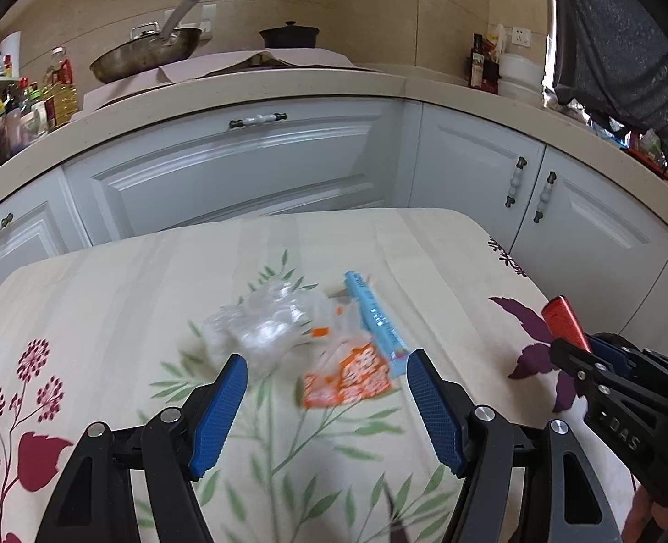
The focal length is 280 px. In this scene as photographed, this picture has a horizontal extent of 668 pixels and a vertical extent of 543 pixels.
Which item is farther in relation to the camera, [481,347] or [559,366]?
[481,347]

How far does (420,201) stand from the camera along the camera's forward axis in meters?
0.765

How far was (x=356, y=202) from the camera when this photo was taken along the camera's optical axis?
782 mm

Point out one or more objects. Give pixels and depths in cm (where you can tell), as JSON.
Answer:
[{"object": "flowery cloth", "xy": [93, 300], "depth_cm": 20.3}, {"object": "wrappers", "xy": [322, 346]}]

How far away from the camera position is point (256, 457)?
0.122 meters

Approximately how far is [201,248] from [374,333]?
0.195 m

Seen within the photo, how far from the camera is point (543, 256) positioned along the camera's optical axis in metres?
0.493

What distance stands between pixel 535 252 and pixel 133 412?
70.7cm

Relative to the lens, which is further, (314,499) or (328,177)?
(328,177)

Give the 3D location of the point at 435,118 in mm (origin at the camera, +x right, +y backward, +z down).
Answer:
(256, -602, -388)

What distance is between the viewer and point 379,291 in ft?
0.738

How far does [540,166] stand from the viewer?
1.408 ft

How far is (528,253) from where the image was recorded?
0.528m

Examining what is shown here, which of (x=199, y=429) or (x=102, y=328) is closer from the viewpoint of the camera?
(x=199, y=429)

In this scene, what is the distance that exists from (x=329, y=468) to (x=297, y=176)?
1.981 feet

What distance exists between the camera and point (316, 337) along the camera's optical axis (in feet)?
0.608

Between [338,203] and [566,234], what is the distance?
1.876ft

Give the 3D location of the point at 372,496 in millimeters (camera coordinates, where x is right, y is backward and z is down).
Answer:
(20, -108, 113)
